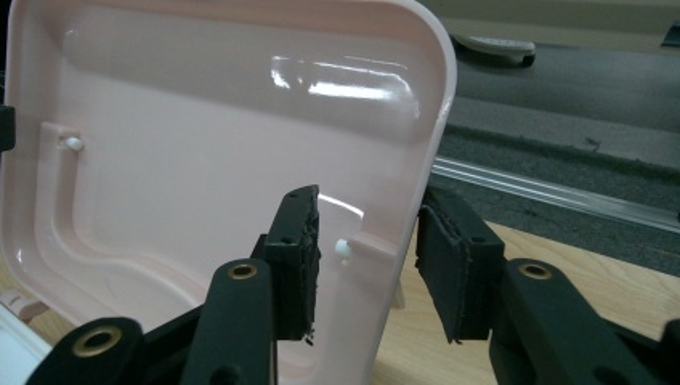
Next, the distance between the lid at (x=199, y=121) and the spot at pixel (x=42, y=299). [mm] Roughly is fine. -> 130 mm.
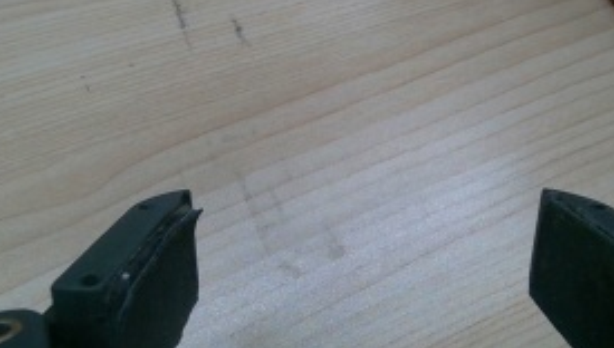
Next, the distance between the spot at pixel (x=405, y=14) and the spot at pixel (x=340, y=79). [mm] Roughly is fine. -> 44 mm.
